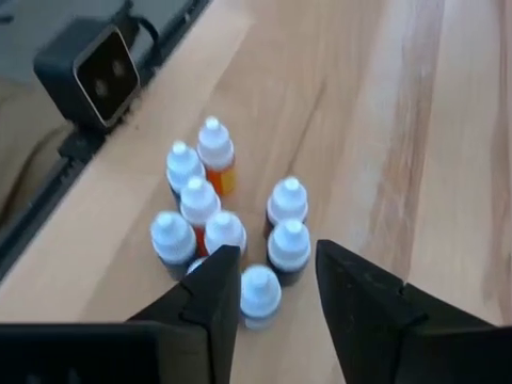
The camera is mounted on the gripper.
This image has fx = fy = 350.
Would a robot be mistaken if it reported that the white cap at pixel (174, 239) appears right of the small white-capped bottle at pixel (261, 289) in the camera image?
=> yes
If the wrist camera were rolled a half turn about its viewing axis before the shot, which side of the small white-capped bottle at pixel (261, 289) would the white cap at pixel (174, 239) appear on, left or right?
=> right
